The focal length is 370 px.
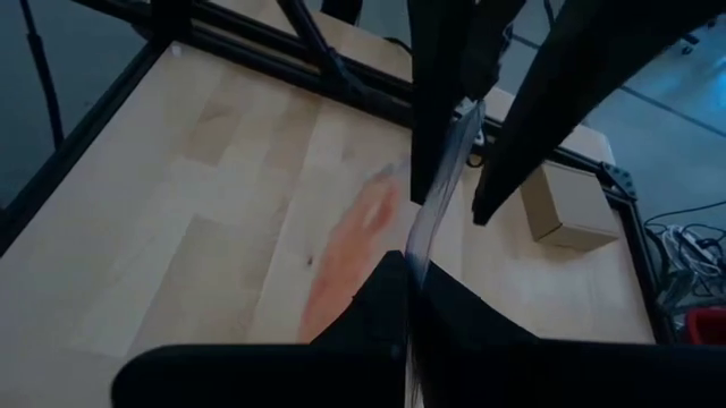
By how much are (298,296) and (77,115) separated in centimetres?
32.0

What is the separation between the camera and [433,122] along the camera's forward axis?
3.74 inches

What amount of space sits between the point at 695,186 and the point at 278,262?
3.021m

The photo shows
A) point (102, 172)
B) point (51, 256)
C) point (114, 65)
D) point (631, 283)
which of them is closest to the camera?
point (51, 256)

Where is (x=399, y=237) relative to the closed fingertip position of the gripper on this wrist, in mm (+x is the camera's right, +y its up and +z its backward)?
(28, -19, -321)

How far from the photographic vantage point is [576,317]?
46.5 centimetres

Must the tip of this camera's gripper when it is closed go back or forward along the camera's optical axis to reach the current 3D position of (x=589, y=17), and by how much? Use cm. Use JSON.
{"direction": "back", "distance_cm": 3.5}

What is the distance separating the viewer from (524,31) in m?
2.707

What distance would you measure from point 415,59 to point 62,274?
35.1cm

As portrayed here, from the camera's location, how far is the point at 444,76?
89mm

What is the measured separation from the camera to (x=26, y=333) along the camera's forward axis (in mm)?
274

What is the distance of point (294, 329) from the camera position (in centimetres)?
34.2

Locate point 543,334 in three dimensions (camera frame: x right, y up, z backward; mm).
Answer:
(211, -155, -435)

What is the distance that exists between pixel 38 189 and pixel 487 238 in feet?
1.580

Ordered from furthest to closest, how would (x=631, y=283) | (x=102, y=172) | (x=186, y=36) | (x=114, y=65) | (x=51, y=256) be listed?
(x=631, y=283)
(x=186, y=36)
(x=114, y=65)
(x=102, y=172)
(x=51, y=256)

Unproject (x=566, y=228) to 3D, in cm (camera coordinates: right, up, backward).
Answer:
(26.0, -3.0, -47.6)

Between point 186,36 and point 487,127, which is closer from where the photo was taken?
point 186,36

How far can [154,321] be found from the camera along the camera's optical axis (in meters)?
0.306

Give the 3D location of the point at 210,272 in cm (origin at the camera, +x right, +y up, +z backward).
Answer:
(-14.6, -6.3, -34.1)

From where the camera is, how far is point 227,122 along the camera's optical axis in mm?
432

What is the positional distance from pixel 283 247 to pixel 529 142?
0.320 meters

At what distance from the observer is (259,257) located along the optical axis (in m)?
0.364

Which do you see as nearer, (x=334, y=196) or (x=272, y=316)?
(x=272, y=316)

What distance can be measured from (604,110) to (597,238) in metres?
2.477

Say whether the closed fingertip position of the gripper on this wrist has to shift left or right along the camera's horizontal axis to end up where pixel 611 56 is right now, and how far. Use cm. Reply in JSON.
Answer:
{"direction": "right", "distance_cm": 4.1}

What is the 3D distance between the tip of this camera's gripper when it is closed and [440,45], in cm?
6.1

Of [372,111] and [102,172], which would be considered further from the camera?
[372,111]
